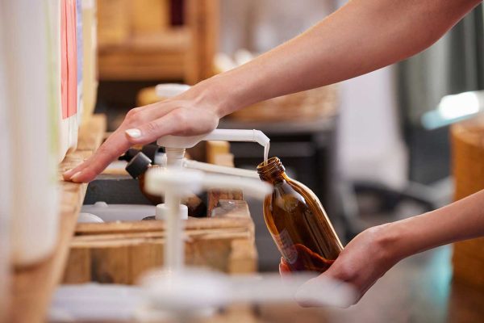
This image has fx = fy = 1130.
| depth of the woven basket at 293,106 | 2.6 meters |
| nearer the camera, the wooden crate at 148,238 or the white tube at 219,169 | the wooden crate |
